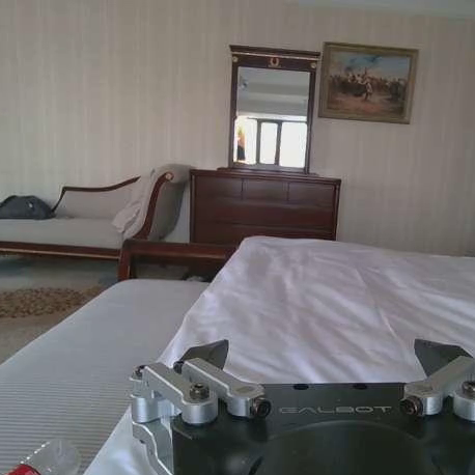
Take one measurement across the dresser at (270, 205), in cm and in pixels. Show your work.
Actual size ≈ 112.9 cm
Edges: (191, 205), (337, 205)
Apparent size = 337 - 191 = 146 px
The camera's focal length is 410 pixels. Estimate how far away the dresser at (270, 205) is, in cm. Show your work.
Depth = focal length · actual size / apparent size = 410 · 112.9 / 146 = 317.0 cm
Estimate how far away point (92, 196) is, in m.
3.45
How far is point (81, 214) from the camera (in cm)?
346.1
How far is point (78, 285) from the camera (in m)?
2.86
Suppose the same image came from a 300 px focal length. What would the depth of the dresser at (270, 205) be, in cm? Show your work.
Depth = focal length · actual size / apparent size = 300 · 112.9 / 146 = 232.0 cm
